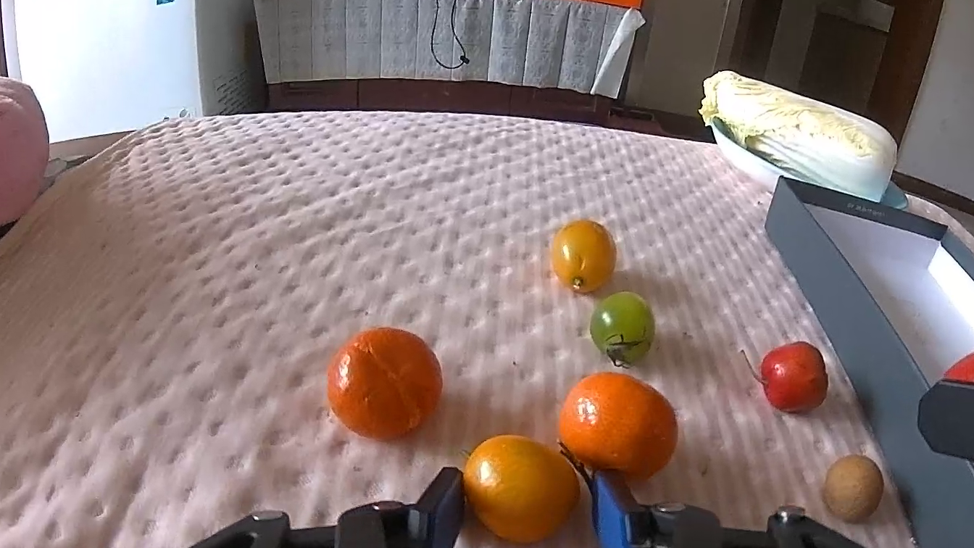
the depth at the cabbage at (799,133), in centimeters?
about 40.2 cm
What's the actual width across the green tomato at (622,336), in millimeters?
about 28 mm
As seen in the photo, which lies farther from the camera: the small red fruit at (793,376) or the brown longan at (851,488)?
the small red fruit
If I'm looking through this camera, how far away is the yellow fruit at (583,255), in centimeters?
about 25.3 cm
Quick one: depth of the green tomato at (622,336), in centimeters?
about 21.9 cm
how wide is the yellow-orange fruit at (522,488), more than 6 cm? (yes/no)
no
